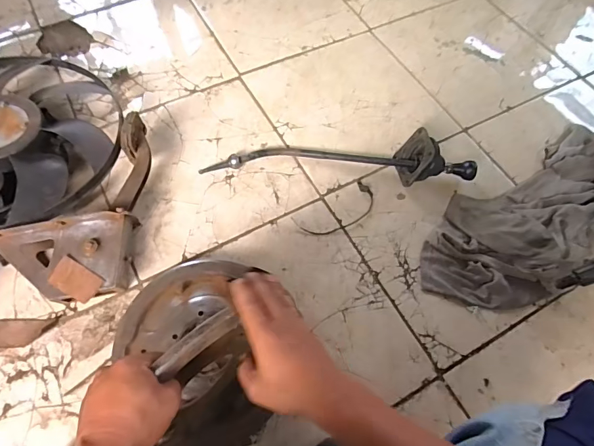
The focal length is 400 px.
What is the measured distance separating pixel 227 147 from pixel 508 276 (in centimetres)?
63.1

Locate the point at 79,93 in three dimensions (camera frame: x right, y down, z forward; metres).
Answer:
(-0.518, -0.307, 0.936)

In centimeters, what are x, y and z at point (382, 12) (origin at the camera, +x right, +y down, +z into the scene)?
(23.1, -57.2, 109.0)

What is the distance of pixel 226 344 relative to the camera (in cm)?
47.7

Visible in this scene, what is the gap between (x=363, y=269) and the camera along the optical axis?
0.800 metres

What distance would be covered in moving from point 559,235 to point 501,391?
12.74 inches

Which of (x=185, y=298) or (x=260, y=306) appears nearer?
(x=260, y=306)

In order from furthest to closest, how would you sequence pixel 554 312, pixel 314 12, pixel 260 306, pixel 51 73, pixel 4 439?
pixel 314 12 > pixel 51 73 > pixel 554 312 > pixel 4 439 > pixel 260 306

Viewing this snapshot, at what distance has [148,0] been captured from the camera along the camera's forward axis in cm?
107.0

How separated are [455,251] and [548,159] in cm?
33.2

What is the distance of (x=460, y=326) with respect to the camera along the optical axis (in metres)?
0.752

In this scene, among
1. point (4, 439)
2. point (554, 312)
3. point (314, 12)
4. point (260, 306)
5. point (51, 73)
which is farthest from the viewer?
point (314, 12)

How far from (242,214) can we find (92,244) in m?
0.284

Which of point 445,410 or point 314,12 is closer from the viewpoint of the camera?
point 445,410

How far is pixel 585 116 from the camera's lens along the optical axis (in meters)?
0.983

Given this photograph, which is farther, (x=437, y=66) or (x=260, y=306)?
(x=437, y=66)

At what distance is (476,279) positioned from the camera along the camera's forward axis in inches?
30.78

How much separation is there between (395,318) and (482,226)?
0.268m

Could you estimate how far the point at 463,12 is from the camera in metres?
1.100

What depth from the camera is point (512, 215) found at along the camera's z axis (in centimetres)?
82.4

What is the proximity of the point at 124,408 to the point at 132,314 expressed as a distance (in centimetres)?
36.9

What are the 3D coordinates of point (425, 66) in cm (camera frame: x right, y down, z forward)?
(32.3, -39.4, 101.8)

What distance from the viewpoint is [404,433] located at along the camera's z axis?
326 mm
